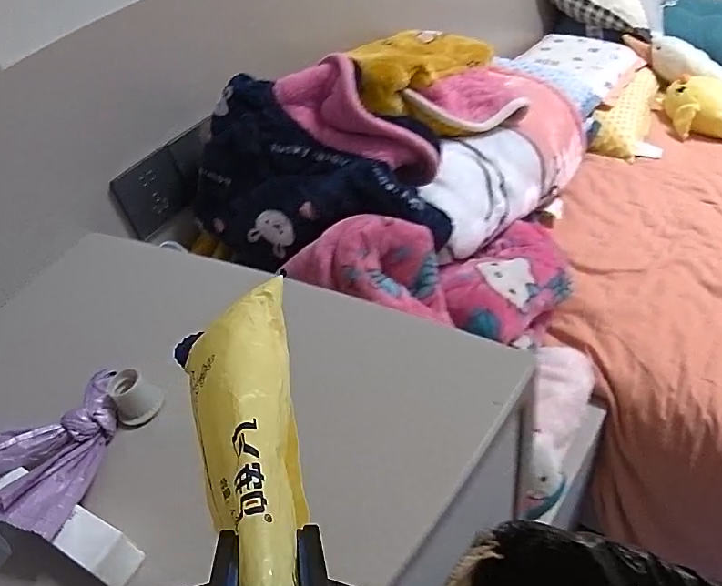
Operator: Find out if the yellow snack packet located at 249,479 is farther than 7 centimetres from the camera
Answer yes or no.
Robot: Yes.
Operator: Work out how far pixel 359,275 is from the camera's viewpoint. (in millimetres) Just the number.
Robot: 462
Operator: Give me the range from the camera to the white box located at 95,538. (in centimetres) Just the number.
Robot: 23.3
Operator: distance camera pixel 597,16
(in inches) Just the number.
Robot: 54.1
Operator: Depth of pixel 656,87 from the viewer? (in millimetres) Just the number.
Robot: 1229
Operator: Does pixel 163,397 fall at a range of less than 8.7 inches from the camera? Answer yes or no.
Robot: No.
